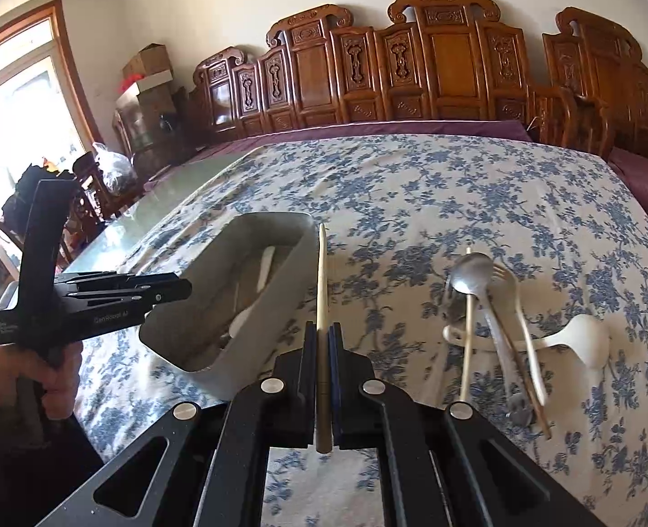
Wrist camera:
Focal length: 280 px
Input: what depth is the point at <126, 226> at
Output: 651 mm
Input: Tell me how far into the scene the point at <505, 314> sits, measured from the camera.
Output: 209 mm
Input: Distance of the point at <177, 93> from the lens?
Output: 1638 mm
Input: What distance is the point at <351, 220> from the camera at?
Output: 374 mm
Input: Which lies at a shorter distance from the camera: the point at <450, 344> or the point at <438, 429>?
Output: The point at <438, 429>
